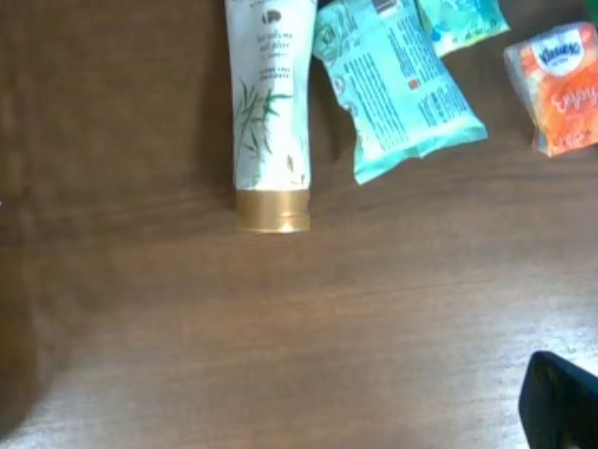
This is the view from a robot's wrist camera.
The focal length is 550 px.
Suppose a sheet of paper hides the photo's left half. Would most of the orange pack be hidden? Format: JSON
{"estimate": "no"}
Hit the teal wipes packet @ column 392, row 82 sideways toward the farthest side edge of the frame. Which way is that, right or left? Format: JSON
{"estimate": "left"}
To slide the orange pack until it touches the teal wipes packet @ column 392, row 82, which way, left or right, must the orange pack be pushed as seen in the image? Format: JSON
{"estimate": "left"}
